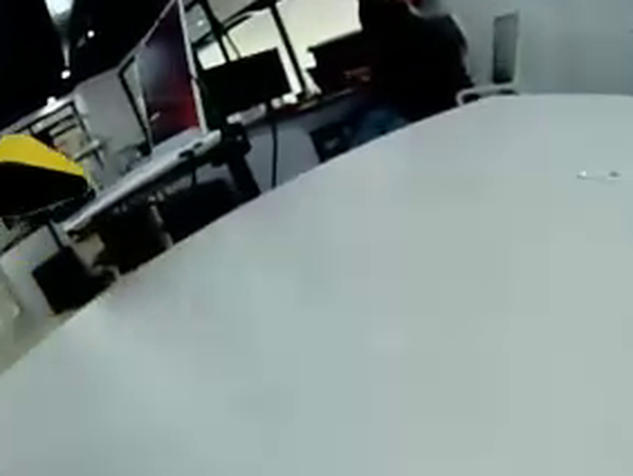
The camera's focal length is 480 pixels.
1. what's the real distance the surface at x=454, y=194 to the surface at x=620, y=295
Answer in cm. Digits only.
24.6
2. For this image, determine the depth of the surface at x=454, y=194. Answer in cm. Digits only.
46.7
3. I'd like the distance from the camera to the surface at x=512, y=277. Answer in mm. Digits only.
285
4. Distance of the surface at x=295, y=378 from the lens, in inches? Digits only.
10.1
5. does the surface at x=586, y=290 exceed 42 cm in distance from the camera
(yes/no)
no
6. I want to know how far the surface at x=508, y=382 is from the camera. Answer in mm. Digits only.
200
